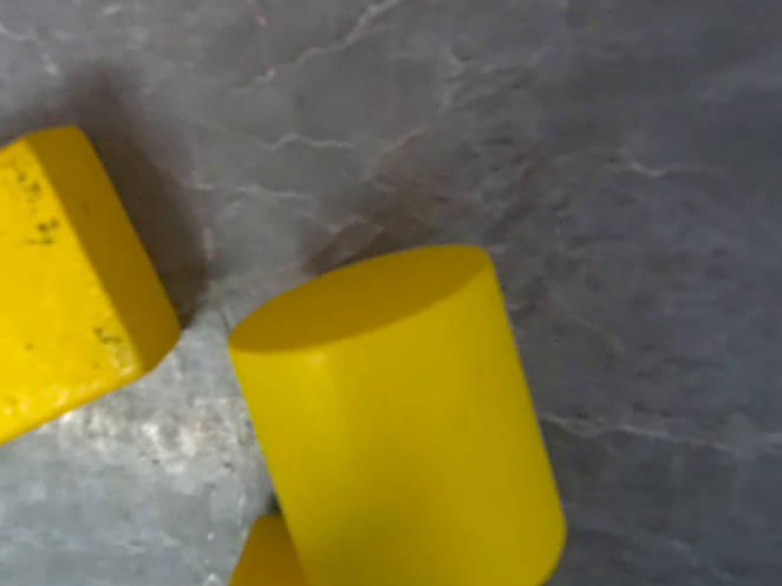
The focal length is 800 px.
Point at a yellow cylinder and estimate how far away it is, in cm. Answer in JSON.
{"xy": [396, 447], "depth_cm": 7.5}
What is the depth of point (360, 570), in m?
0.08
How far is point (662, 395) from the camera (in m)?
0.10
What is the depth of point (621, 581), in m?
0.11
